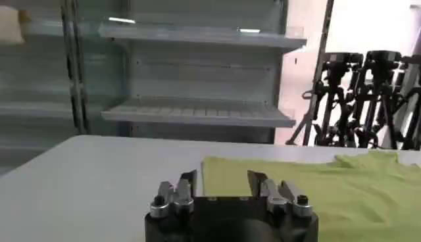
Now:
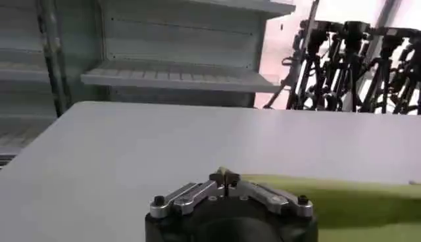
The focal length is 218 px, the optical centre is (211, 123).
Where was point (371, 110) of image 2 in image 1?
[415, 146]
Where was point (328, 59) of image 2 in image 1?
[350, 91]
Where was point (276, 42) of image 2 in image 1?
[295, 76]
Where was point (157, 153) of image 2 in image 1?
[118, 186]
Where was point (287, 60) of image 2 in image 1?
[307, 94]
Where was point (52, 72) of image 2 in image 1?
[75, 109]
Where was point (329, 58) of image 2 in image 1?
[351, 90]
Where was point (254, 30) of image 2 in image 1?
[271, 65]
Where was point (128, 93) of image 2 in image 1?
[149, 128]
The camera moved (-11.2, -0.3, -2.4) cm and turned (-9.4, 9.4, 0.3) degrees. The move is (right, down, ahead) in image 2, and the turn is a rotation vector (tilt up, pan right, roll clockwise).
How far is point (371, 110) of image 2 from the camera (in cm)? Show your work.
Match in image 1: (415, 146)
Lens distortion: small
Corrected for the turn = (415, 146) rotated by (9.4, -9.4, -0.3) degrees = (356, 109)
Parallax in x = 356 - 371 = -15 px
Pixels from centre = 356 - 211 = 145 px
Depth = (focal length × move right - pixels from centre × move ahead) / parallax = (218 × (-11.2) - 145 × (-2.4)) / (-15) = (-2441.6 - (-348)) / (-15) = -2093.6 / (-15) = 139.6 cm
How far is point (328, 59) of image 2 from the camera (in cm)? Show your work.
Match in image 1: (350, 91)
Lens distortion: small
Corrected for the turn = (350, 91) rotated by (9.4, -9.4, -0.3) degrees = (308, 57)
Parallax in x = 308 - 328 = -20 px
Pixels from centre = 308 - 211 = 97 px
Depth = (focal length × move right - pixels from centre × move ahead) / parallax = (218 × (-11.2) - 97 × (-2.4)) / (-20) = (-2441.6 - (-232.8)) / (-20) = -2208.8 / (-20) = 110.4 cm
